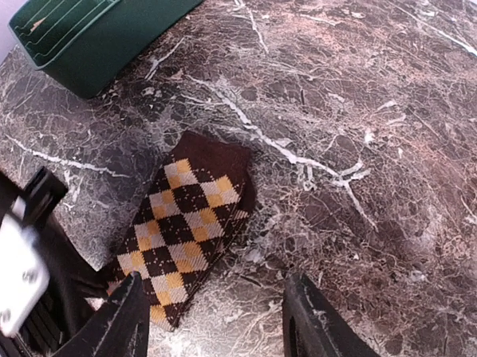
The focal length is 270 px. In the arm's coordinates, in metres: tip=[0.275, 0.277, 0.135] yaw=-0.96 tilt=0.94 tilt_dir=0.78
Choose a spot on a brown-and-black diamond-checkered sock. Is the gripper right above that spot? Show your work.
Brown-and-black diamond-checkered sock: pixel (199, 201)
Where the gripper would land: (255, 281)
Offset right in the picture ≈ -0.041 m
Offset up in the picture ≈ 0.064 m
Picture right, in the arm's axes = (cos(yaw), sin(yaw)) = (cos(-0.96), sin(-0.96)) = (0.574, -0.819)
Picture up, in the arm's axes = (-sin(yaw), cos(yaw)) = (0.819, 0.574)
Move = offset right × picture right + offset up × picture up = -0.041 × (0.574, -0.819) + 0.064 × (0.819, 0.574) = (0.029, 0.070) m
Goal = tip + move = (0.275, 0.277) + (0.029, 0.070) = (0.304, 0.347) m
Length of the move = √(0.029² + 0.070²) = 0.076 m
Lined up (within 0.02 m)? 0.076 ≥ 0.02, so no
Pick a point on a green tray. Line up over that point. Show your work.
Green tray: pixel (80, 41)
Where the gripper would land: (255, 281)
Offset right in the picture ≈ -0.152 m
Offset up in the picture ≈ 0.217 m
Picture right, in the arm's axes = (cos(yaw), sin(yaw)) = (cos(-0.96), sin(-0.96)) = (0.574, -0.819)
Picture up, in the arm's axes = (-sin(yaw), cos(yaw)) = (0.819, 0.574)
Move = offset right × picture right + offset up × picture up = -0.152 × (0.574, -0.819) + 0.217 × (0.819, 0.574) = (0.090, 0.249) m
Goal = tip + move = (0.275, 0.277) + (0.090, 0.249) = (0.365, 0.526) m
Length of the move = √(0.090² + 0.249²) = 0.265 m
Lined up to begin with (within 0.02 m)? 0.265 ≥ 0.02, so no
